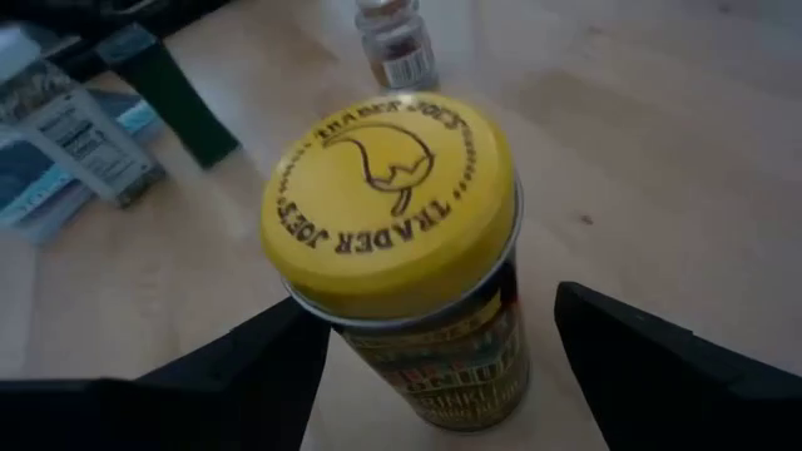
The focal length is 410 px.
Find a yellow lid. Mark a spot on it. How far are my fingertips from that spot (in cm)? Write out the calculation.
Where the fingertips would meet: pixel (444, 294), depth ≈ 10.9 cm
Yellow lid: pixel (389, 204), depth ≈ 7.1 cm
Ahead = object depth - fingertip depth = 7.1 - 10.9 = -3.8 cm
Right of the fingertips ≈ -1.3 cm
Down from the fingertips ≈ -2.2 cm
Total distance = sqrt(ahead^2 + right^2 + down^2) = sqrt((-3.8)^2 + (-1.3)^2 + (-2.2)^2) = 4.6 cm
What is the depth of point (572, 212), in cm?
18.4
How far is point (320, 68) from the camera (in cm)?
32.4
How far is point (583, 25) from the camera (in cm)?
26.4
